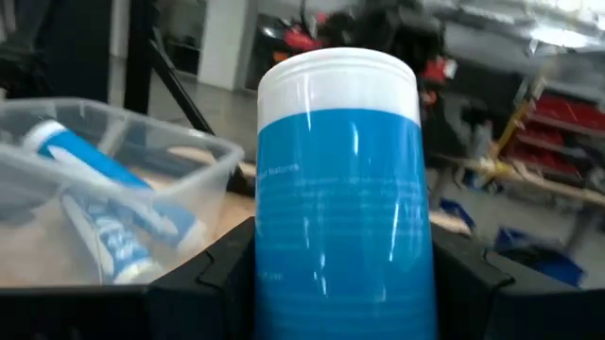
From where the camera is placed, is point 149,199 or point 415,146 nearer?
point 415,146

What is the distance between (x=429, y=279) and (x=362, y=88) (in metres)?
0.05

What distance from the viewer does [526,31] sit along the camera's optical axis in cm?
407.0

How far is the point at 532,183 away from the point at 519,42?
3.20 meters

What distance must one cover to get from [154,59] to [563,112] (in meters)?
4.83

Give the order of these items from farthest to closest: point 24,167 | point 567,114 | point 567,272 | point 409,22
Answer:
1. point 567,114
2. point 567,272
3. point 409,22
4. point 24,167

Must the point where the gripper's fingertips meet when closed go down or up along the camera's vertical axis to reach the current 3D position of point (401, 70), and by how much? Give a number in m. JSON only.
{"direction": "up", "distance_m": 0.046}

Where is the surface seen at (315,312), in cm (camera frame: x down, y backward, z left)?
(3.0, -6.5, -0.3)

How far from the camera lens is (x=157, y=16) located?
0.52 meters

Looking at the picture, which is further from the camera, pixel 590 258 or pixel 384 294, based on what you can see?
pixel 590 258

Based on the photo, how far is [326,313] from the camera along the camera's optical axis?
0.212 ft

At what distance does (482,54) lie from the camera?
4238mm

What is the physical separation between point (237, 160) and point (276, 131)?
26.8 centimetres

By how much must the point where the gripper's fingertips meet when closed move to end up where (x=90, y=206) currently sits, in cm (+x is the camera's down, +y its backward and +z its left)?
(0.8, -13.4, 18.2)

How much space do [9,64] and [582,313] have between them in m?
0.73

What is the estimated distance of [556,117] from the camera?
3.76 m

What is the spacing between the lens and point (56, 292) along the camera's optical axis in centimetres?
3.4

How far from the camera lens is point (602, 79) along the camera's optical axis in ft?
13.32

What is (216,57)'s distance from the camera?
200.51 inches

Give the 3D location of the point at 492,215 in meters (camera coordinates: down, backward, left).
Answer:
(0.437, -3.091, -1.938)

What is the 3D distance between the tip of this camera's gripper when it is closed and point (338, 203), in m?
0.04

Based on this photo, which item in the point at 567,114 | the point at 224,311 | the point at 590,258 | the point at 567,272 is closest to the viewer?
the point at 224,311

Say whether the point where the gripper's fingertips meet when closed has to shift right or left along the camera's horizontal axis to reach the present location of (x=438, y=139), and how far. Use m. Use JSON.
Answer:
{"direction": "right", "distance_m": 0.108}

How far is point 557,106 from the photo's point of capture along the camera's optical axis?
3.82m

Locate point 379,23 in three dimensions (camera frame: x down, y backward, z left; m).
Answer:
(-0.157, -0.317, -0.080)

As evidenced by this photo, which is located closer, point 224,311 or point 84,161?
point 224,311
